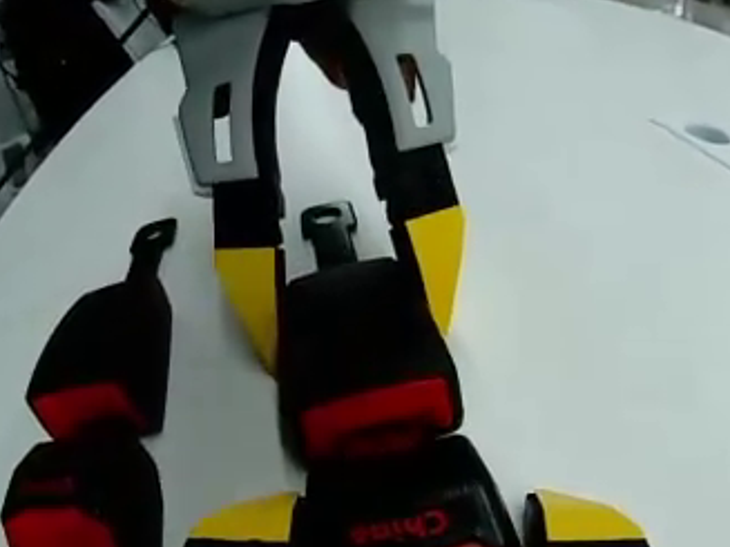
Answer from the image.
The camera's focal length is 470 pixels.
Input: Assess if point (365, 121) is at a larger distance from the camera than point (550, 36). Yes or no?
Output: No.
Input: Tell me which of point (152, 135) and point (650, 344) is more distant from the lens.
Output: point (152, 135)
Input: Point (179, 313) and point (599, 398): which of them is farther from the lens?
Output: point (179, 313)
Input: How far does point (686, 398) lie from the point of view of this shot? (in centimetres) No need to be exact.
Output: 13
